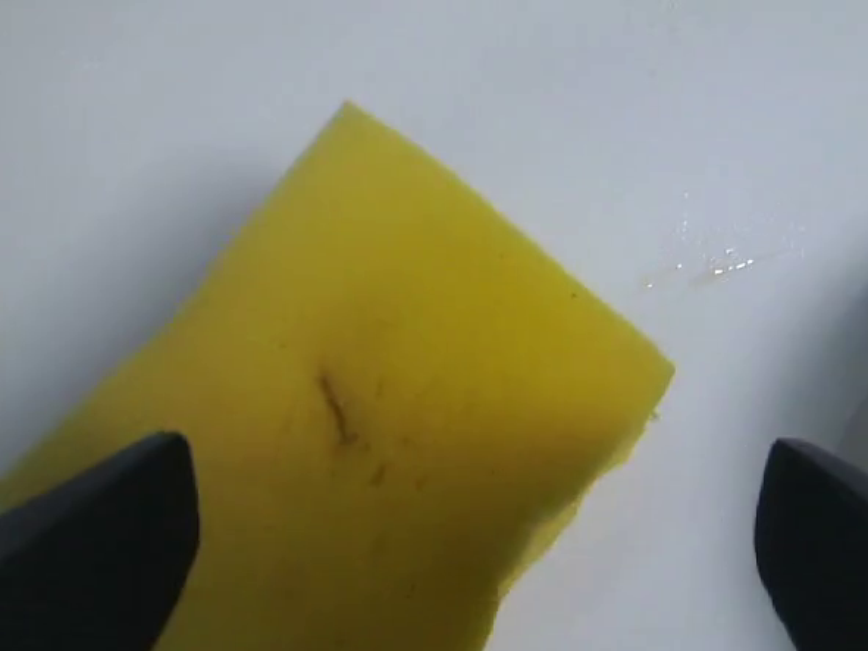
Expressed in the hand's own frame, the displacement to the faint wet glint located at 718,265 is 8 cm right, 1 cm up and 12 cm forward.
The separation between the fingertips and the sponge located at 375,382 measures 4 cm.
